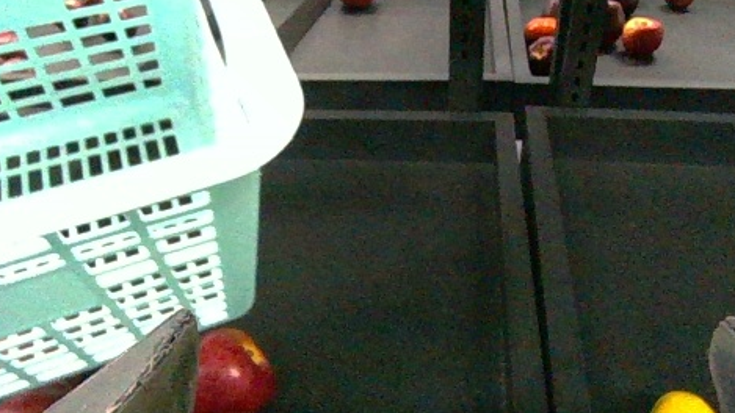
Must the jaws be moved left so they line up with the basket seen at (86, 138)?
Yes.

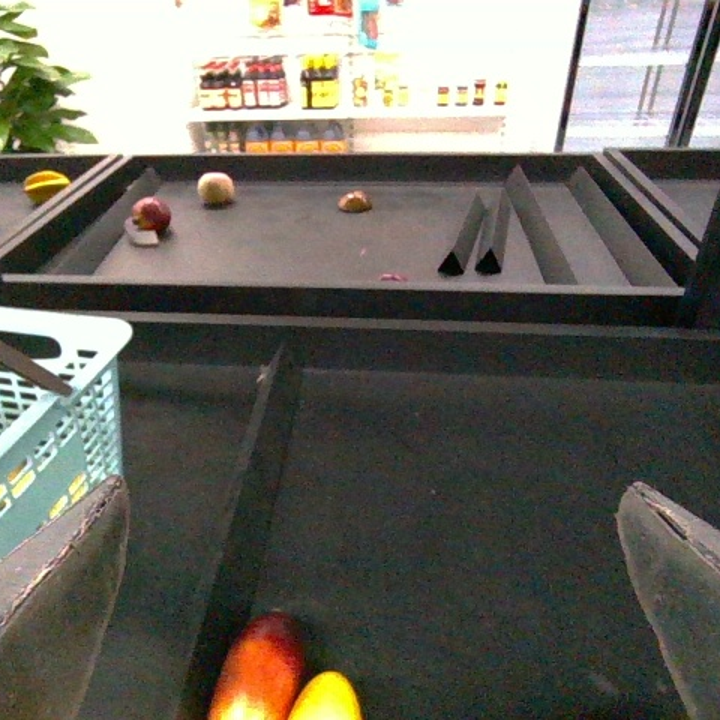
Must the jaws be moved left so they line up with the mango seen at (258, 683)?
Yes.

